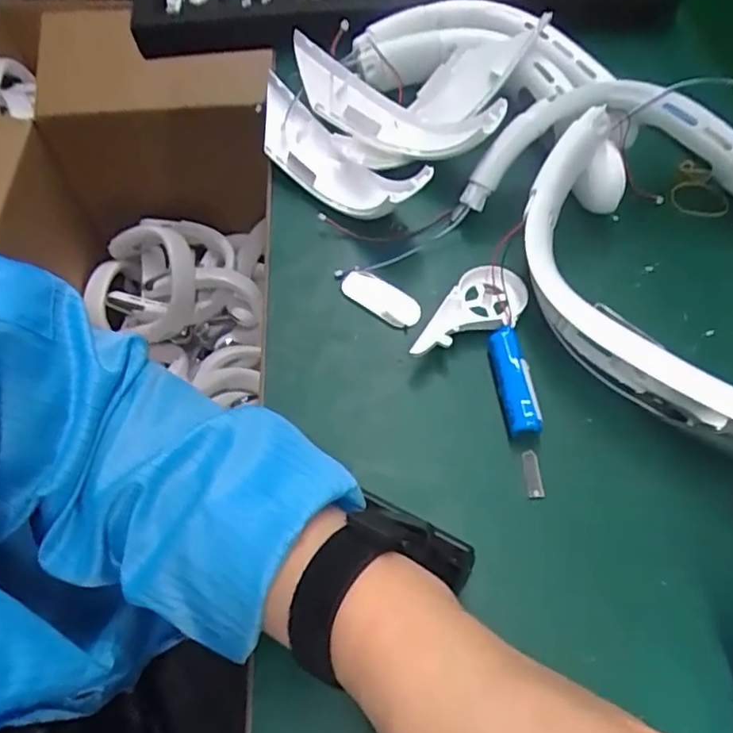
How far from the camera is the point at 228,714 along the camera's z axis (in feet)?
1.430

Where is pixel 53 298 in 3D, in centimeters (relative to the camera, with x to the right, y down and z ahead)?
(-16.0, -3.5, 32.2)

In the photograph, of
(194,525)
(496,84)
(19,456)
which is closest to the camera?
(194,525)

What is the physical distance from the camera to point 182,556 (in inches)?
10.61

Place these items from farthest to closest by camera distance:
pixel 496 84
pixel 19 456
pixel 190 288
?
pixel 190 288 → pixel 496 84 → pixel 19 456

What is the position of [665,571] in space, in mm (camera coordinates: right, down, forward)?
(162, 111, 334)

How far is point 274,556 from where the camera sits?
0.250 meters

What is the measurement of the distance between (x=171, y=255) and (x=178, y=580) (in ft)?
3.532

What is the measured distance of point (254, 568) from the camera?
0.253 metres

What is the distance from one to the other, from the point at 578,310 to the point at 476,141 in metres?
0.189

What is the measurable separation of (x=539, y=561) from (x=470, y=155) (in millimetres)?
321

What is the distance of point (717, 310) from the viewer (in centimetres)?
43.9

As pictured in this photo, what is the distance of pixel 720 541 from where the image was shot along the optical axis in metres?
0.337

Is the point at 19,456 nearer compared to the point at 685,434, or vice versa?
the point at 19,456

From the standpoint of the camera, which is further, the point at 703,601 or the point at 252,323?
the point at 252,323

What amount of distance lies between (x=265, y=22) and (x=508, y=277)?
35.0cm

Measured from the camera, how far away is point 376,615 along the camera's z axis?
0.225m

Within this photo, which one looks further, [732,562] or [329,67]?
[329,67]

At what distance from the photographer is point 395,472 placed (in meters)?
0.359

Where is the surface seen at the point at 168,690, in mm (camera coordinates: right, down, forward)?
(-140, 229, 443)

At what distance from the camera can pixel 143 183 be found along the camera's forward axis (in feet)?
4.526

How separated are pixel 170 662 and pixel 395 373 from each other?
266 mm

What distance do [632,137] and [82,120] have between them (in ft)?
3.916
